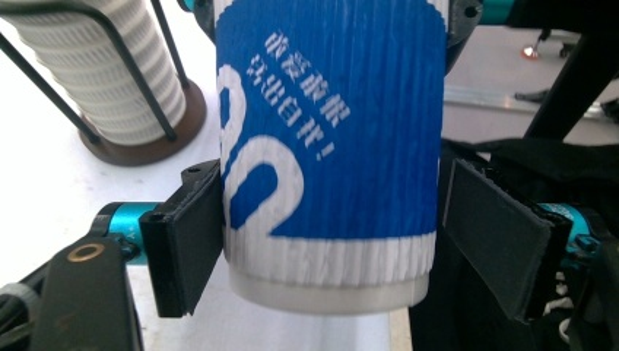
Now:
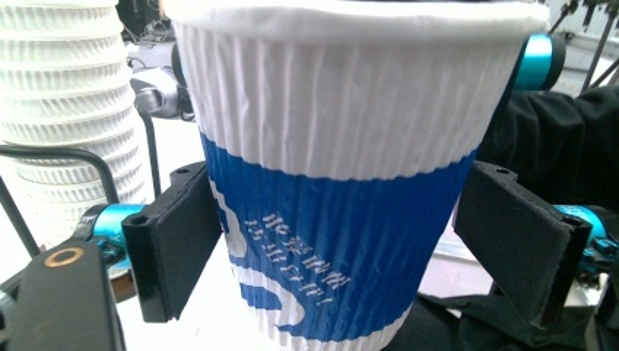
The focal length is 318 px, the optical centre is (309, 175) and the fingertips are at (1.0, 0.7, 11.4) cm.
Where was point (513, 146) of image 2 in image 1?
out of view
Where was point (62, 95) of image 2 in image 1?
out of view
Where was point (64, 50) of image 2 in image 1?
out of view
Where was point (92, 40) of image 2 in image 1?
out of view
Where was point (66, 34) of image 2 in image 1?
out of view
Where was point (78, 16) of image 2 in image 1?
out of view
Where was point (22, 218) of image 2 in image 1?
[50, 87]
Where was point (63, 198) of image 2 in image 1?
[78, 61]
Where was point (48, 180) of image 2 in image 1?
[57, 43]
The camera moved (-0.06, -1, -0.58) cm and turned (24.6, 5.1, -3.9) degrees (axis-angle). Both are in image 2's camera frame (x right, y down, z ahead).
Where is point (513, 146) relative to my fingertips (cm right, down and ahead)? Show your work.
In image 1: out of view, so can't triangulate
Depth ≈ 28.5 cm
Right of the camera = (x - centre x) * depth / focal length = (513 - 309) * 28.5 / 318 = 18.3 cm
Down from the camera = (y - centre y) * depth / focal length = (146 - 175) * 28.5 / 318 = -2.6 cm
Offset = (right, down, depth) - fingertips = (18.3, -2.6, 28.5) - (1.0, 0.7, 11.4) = (17.3, -3.3, 17.1) cm
Between the fingers? no
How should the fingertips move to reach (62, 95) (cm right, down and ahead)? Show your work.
In image 1: out of view, so can't triangulate
Depth ≈ 17.1 cm
Right of the camera ≈ -13.5 cm
Down from the camera ≈ -4.3 cm
Offset = (right, down, depth) - fingertips = (-13.5, -4.3, 17.1) - (1.0, 0.7, 11.4) = (-14.5, -5.0, 5.7) cm
Between the fingers? no
